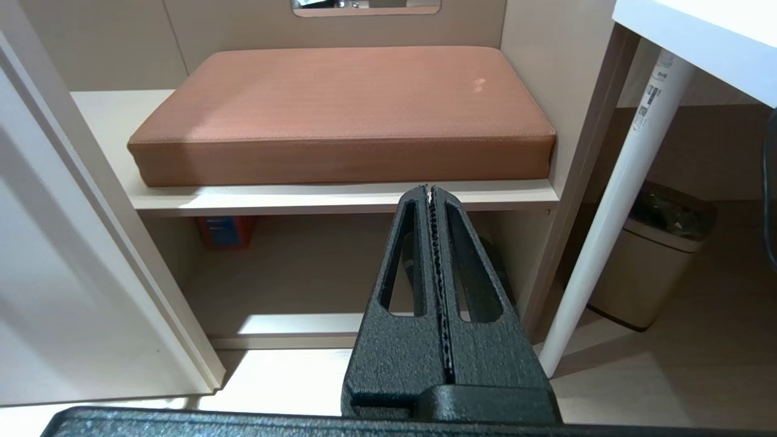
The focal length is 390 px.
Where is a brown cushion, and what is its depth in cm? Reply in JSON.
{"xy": [373, 114], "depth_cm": 65.3}
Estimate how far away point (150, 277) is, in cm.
60.1
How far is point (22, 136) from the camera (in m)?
0.435
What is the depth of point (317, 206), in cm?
62.2
